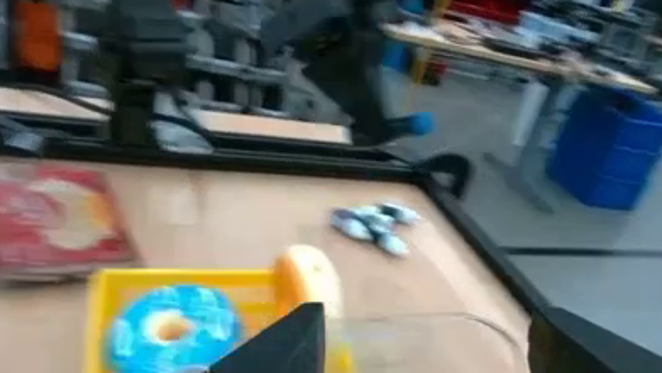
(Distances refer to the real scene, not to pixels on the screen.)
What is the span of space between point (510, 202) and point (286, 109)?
51.01 inches

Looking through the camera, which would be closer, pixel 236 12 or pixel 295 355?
pixel 295 355

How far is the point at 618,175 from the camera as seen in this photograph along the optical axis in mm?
2994

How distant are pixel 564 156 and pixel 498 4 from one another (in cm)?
163.1

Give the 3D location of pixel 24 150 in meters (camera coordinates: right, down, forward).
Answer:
(-0.301, -0.035, 0.565)

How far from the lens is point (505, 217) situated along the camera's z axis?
2.698 meters

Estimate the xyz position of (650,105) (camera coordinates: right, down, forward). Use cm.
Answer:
(178.8, -45.1, 294.9)

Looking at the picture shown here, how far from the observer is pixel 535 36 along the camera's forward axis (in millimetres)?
2730

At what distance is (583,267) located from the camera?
2408 millimetres

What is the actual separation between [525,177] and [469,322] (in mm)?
2819

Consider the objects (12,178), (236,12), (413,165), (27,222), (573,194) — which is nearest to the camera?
(27,222)

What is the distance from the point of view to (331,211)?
2.067ft

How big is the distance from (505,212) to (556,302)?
0.720 m

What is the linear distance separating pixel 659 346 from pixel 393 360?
6.680 feet

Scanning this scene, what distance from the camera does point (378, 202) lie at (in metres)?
0.673

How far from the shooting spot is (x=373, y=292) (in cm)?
50.8

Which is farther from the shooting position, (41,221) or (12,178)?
(12,178)

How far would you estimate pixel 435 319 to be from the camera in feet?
1.609

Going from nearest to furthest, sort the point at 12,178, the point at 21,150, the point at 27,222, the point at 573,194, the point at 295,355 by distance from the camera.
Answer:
the point at 295,355 → the point at 27,222 → the point at 12,178 → the point at 21,150 → the point at 573,194

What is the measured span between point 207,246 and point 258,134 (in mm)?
240

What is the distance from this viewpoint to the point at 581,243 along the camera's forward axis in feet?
8.664

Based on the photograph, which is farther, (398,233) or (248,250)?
(398,233)

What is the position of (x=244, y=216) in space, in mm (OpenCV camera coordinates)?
(-88, 32, 577)
